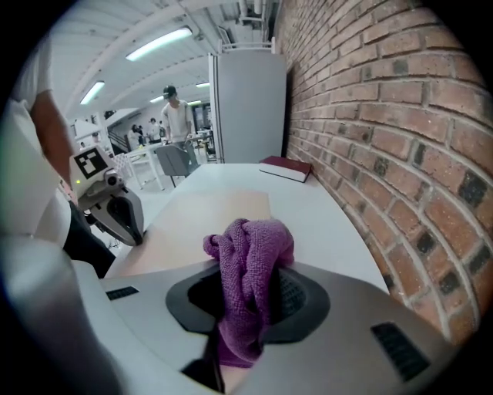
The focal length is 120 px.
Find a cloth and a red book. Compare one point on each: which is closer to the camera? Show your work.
Cloth: at (249, 250), depth ≈ 8.1 cm
Red book: at (296, 170), depth ≈ 45.7 cm
Compare the depths: 8.1 < 45.7
Closer: cloth
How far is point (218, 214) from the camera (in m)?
0.225
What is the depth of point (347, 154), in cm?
29.2
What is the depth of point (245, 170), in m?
0.578
